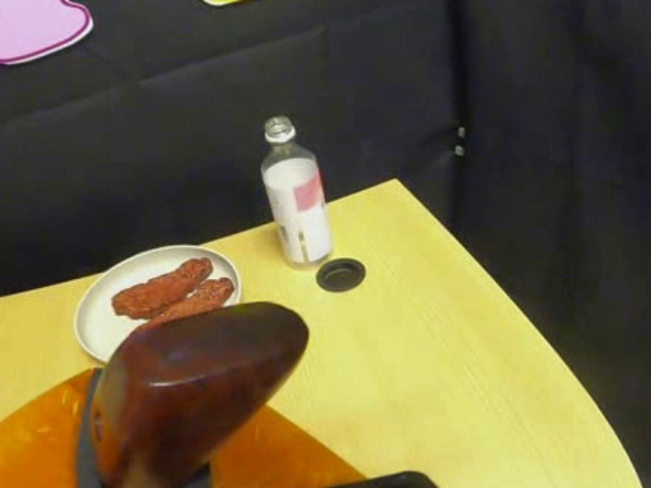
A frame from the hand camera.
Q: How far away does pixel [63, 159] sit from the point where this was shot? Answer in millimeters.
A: Roughly 618 mm.
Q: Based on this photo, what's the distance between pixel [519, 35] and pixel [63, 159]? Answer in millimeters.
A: Roughly 754 mm.
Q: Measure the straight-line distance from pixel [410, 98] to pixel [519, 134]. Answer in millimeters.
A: Roughly 213 mm.
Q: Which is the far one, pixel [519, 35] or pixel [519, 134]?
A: Pixel [519, 134].
